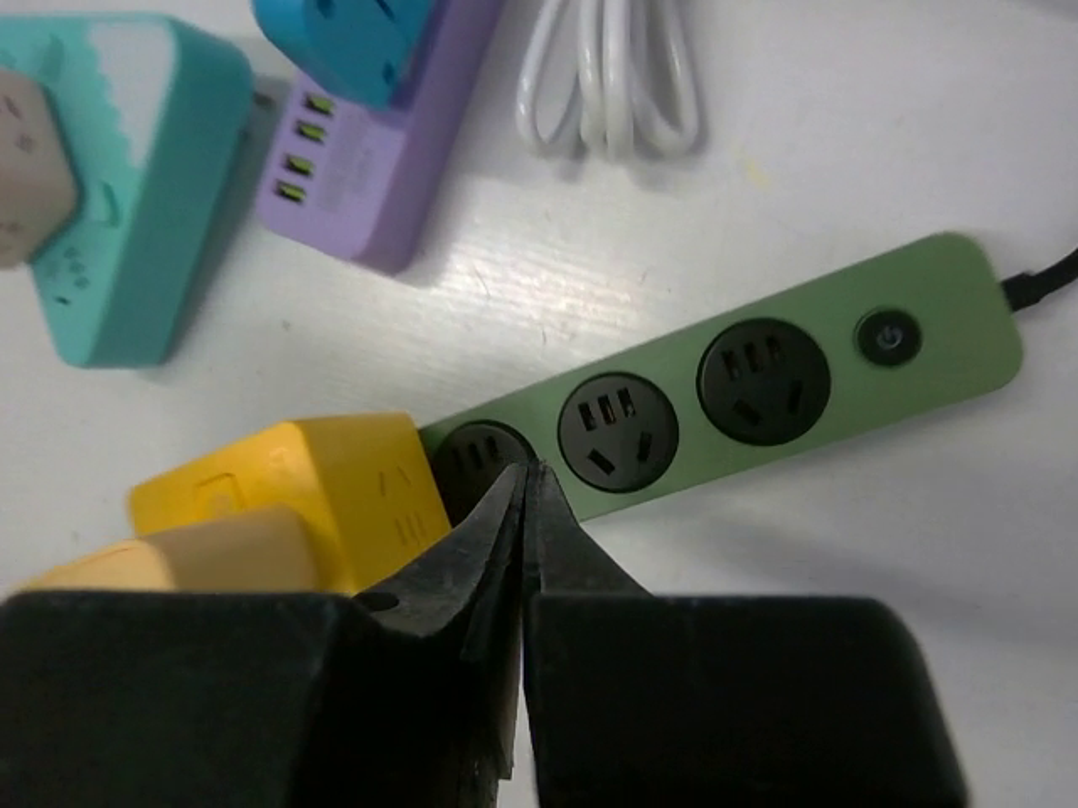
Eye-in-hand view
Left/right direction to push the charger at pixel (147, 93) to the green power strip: right.
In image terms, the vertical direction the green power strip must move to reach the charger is up.
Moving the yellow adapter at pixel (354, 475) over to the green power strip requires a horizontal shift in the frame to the right.
